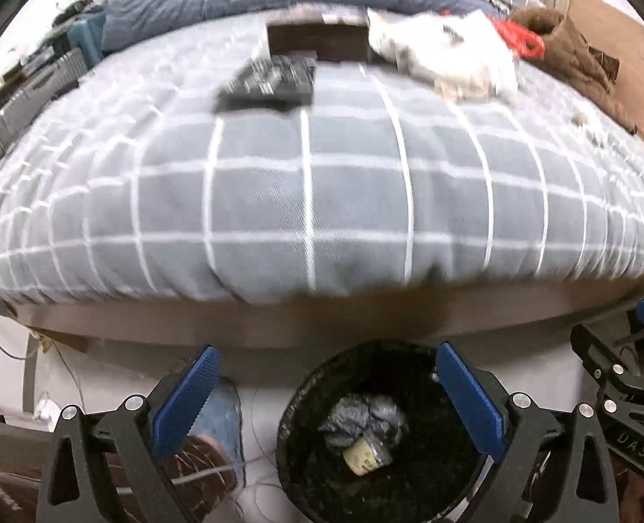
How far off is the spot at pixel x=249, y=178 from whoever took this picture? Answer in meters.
Around 0.120 meters.
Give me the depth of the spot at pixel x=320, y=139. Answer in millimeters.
Somewhere near 125 millimeters.
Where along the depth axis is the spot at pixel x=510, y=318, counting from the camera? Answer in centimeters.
It's roughly 29.5 centimeters from the lens.
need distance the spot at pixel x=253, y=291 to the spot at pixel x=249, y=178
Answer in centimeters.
About 5.6 centimeters, straight-line.
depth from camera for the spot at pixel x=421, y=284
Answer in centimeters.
It's 14.0 centimeters away.
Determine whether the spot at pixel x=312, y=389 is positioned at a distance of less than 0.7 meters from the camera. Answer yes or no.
Yes
